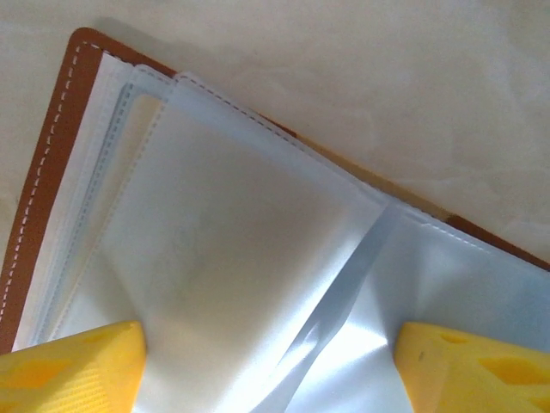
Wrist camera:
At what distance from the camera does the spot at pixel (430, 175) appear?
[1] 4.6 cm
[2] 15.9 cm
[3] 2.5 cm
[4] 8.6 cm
[4]

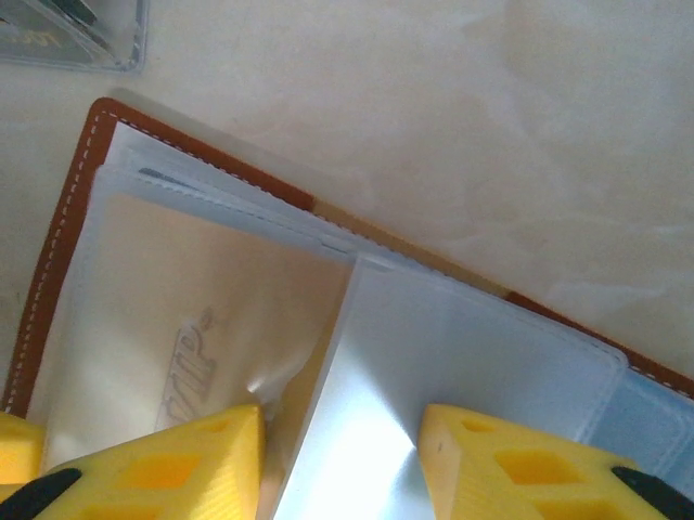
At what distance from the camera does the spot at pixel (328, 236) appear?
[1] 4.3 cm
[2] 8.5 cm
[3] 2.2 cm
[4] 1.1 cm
[2]

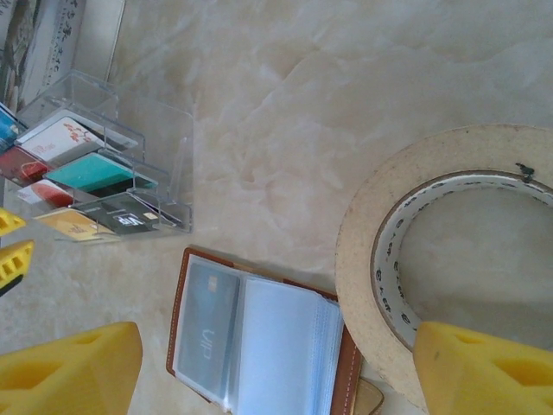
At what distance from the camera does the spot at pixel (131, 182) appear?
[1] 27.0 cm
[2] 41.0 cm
[1]

